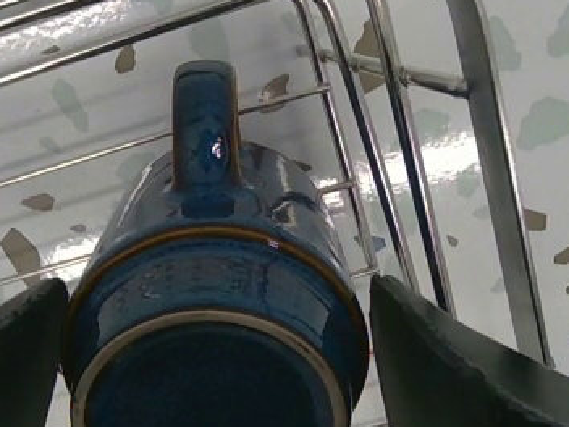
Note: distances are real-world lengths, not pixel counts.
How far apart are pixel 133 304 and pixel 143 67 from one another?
0.107 m

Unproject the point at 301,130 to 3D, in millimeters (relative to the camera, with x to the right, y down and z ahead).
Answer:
(5, -27, 205)

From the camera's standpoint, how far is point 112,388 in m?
0.111

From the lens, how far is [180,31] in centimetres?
19.1

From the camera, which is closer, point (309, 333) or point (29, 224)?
point (309, 333)

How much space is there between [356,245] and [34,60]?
0.403ft

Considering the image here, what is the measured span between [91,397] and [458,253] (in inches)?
5.90

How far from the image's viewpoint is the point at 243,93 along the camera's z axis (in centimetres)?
20.0

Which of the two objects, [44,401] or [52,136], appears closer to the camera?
[44,401]

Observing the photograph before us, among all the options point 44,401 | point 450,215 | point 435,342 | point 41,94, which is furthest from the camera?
point 450,215

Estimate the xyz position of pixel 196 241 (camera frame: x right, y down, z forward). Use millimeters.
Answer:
(-17, 5, 119)

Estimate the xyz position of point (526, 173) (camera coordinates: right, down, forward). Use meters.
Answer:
(0.081, -0.014, 0.216)

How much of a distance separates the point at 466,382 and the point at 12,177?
169 mm

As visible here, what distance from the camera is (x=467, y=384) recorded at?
86 millimetres

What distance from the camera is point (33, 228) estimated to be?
213 millimetres

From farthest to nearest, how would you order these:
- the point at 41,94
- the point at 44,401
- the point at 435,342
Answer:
1. the point at 41,94
2. the point at 44,401
3. the point at 435,342

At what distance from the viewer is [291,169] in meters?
0.191

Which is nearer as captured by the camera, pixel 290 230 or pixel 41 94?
pixel 290 230

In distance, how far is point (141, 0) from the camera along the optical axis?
7.38 inches

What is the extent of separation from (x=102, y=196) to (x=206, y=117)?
9.2 centimetres

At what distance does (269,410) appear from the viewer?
0.114 m

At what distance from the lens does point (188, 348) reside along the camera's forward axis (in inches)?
4.29

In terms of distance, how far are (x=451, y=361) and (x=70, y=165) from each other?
0.497 ft
